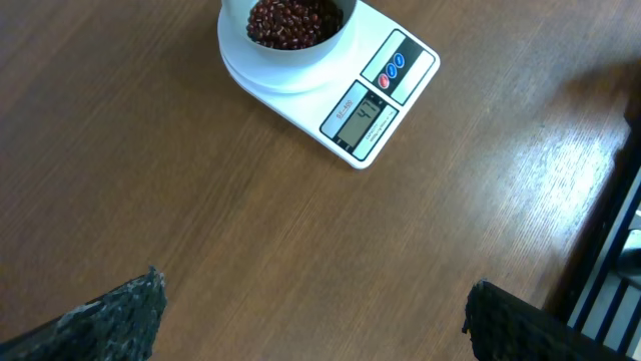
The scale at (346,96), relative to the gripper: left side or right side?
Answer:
right
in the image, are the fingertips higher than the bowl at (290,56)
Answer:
no
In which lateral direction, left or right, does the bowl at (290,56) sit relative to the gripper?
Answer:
left
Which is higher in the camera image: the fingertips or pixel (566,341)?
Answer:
the fingertips
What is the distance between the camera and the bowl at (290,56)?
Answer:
11.0 inches
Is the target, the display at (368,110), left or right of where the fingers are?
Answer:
right
